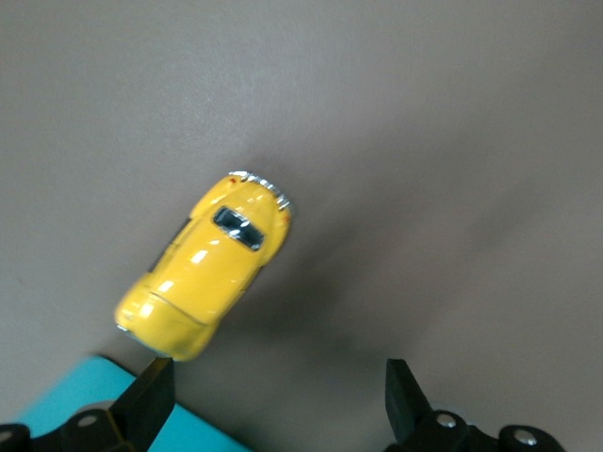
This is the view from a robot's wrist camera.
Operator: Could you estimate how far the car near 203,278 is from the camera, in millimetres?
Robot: about 161 mm
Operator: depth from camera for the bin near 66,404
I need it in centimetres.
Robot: about 15.4 cm
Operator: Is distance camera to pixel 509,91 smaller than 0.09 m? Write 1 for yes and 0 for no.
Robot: 0
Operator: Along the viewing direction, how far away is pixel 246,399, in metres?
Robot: about 0.214 m
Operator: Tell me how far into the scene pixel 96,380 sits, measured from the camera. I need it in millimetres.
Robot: about 174 mm
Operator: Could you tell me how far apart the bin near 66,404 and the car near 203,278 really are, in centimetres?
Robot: about 7.8 cm
